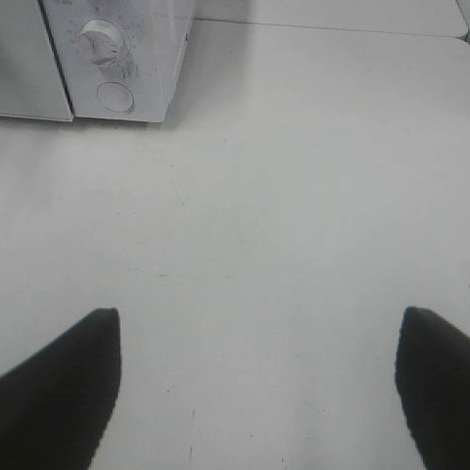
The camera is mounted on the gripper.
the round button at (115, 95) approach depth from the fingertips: 15.8 inches.
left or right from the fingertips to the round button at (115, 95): Left.
